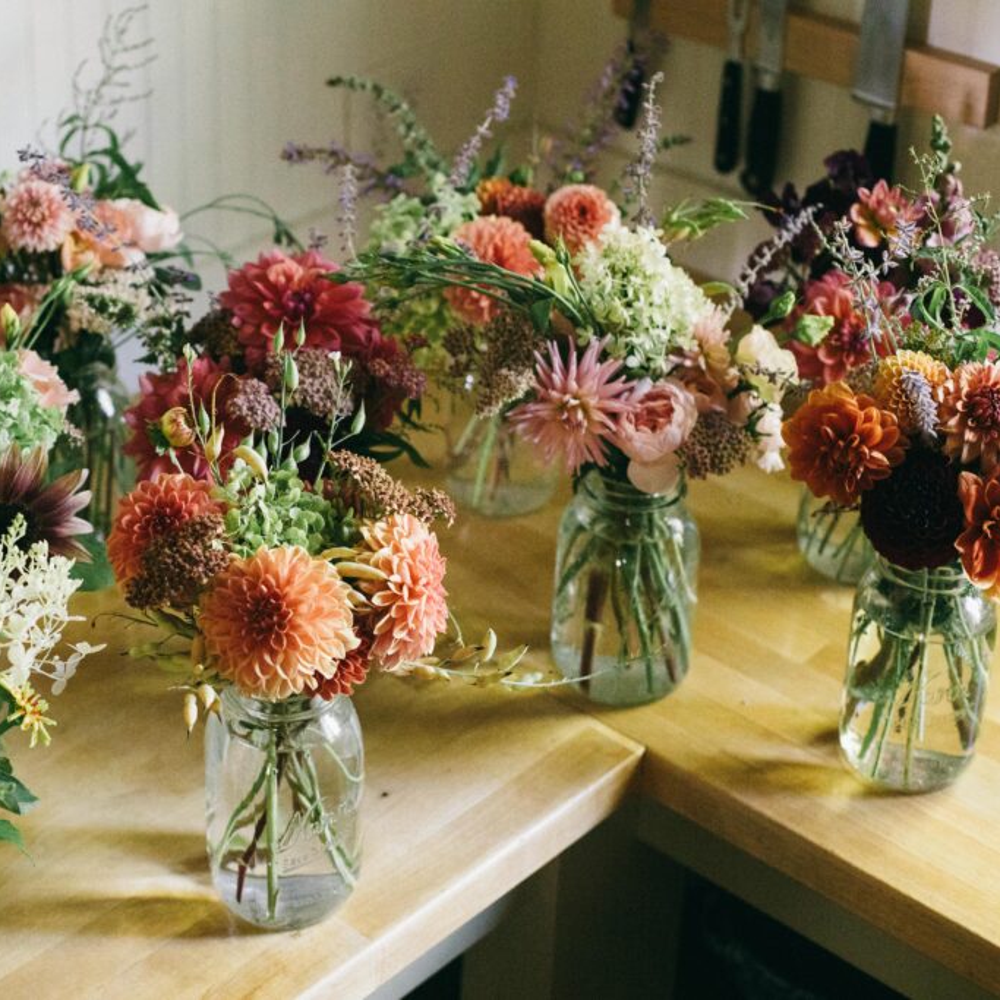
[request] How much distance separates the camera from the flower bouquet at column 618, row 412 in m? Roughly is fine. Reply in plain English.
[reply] The distance between the camera and the flower bouquet at column 618, row 412 comes out to 1.7 meters.
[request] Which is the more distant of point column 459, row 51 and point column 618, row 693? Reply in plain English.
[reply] Of point column 459, row 51 and point column 618, row 693, the one sitting further away is point column 459, row 51.
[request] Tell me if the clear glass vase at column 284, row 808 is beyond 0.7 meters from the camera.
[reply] yes
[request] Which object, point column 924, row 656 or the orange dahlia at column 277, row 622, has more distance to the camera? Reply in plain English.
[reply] From the camera's viewpoint, the farther of point column 924, row 656 and the orange dahlia at column 277, row 622 is point column 924, row 656.
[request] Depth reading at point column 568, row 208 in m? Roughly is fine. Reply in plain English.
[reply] In camera coordinates, point column 568, row 208 has a depth of 1.9 meters.
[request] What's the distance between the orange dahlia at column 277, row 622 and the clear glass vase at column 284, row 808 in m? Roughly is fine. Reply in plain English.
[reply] The clear glass vase at column 284, row 808 lies at a distance from the orange dahlia at column 277, row 622 of about 0.2 meters.
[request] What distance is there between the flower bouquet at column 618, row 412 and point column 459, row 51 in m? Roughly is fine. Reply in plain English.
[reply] distance from the flower bouquet at column 618, row 412 to point column 459, row 51 is roughly 0.7 meters
